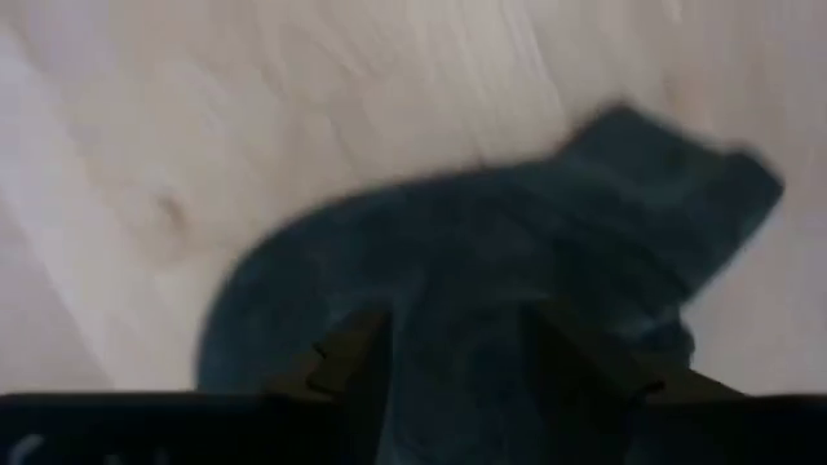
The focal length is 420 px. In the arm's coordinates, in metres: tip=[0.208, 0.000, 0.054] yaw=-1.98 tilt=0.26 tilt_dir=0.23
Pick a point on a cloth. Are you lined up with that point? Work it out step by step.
Cloth: pixel (598, 227)
Where the gripper would land: (463, 282)
Error right in the image ≈ 0.038 m
Error up in the image ≈ 0.020 m
Image right, in the arm's axes = (cos(yaw), sin(yaw)) = (cos(-1.98), sin(-1.98)) = (-0.398, -0.917)
Image up, in the arm's axes = (-sin(yaw), cos(yaw)) = (0.917, -0.398)
Move = error right × image right + error up × image up = 0.038 × (-0.398, -0.917) + 0.020 × (0.917, -0.398) = (0.003, -0.043) m
Goal = tip + move = (0.208, 0.000) + (0.003, -0.043) = (0.211, -0.043) m
Length of the move = √(0.003² + (-0.043)²) = 0.043 m
Lined up (within 0.02 m)? 0.043 ≥ 0.02, so no
